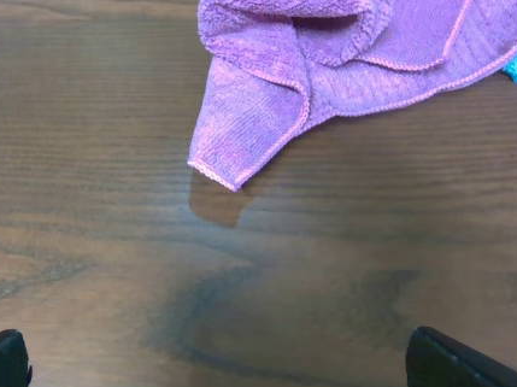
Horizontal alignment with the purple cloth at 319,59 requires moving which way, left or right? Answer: For the purple cloth at 319,59, it's right.
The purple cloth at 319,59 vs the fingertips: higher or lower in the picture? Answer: In the picture, the purple cloth at 319,59 appears higher than the fingertips.
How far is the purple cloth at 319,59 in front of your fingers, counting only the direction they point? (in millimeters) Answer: Estimated 183mm.
